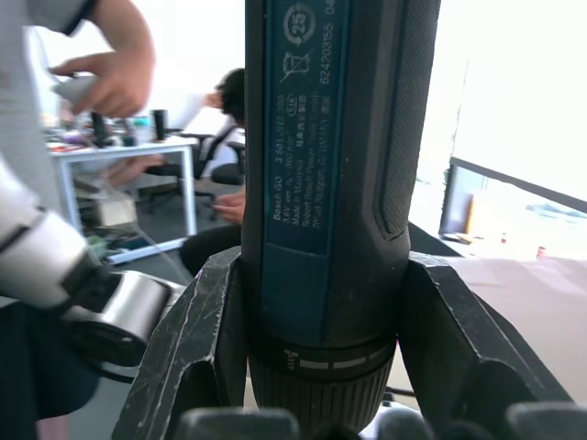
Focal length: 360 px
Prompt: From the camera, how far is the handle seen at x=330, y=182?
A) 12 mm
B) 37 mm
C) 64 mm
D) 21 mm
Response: C) 64 mm

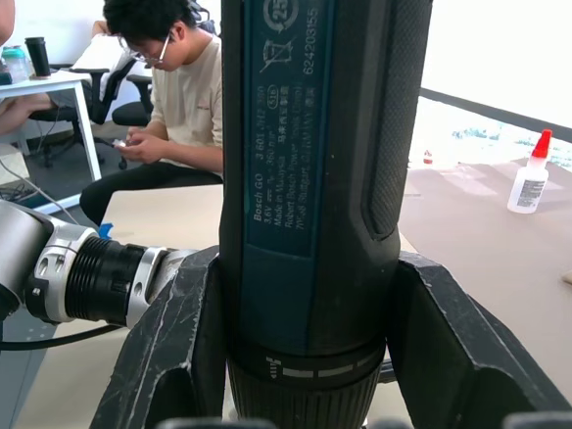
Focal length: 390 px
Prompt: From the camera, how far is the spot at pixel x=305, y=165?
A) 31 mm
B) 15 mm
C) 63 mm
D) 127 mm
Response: C) 63 mm

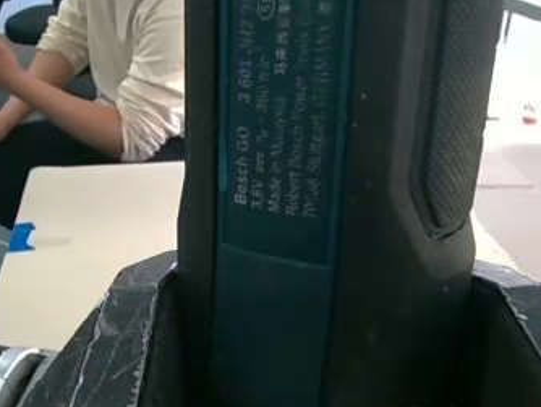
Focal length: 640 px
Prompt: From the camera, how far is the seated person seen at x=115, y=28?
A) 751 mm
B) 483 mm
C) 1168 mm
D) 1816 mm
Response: C) 1168 mm

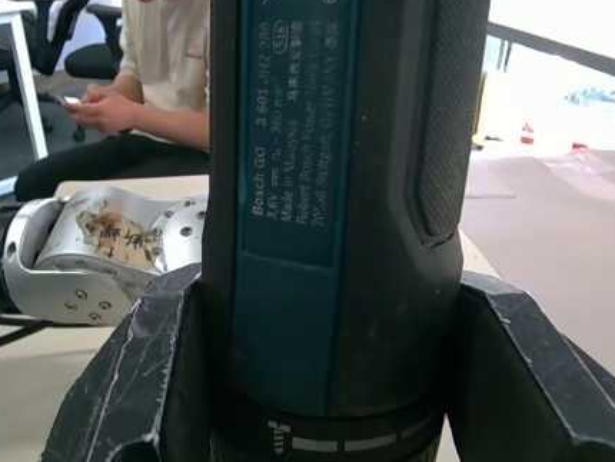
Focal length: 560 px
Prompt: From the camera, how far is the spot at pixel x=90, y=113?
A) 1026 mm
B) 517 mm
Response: A) 1026 mm

